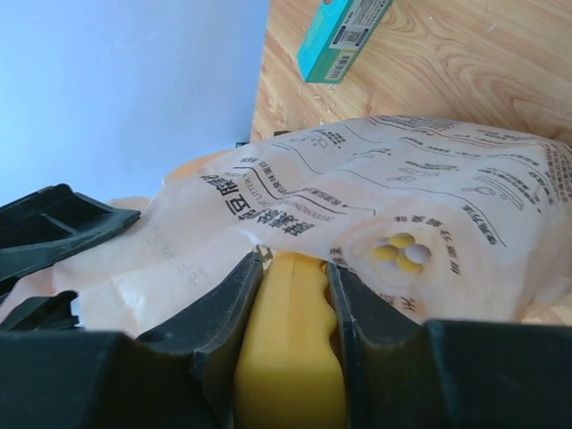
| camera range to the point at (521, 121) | 26.6 cm |
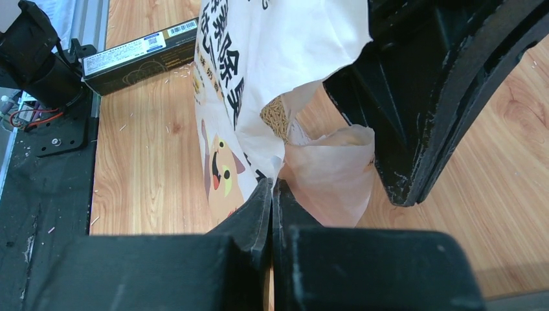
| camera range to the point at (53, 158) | 37.7 cm |
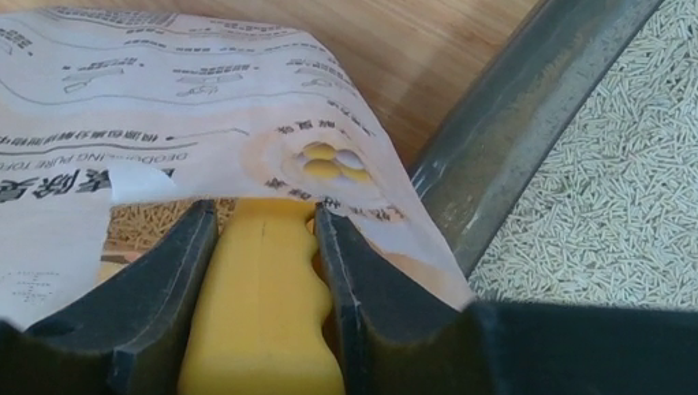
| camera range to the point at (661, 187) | 32.8 cm |
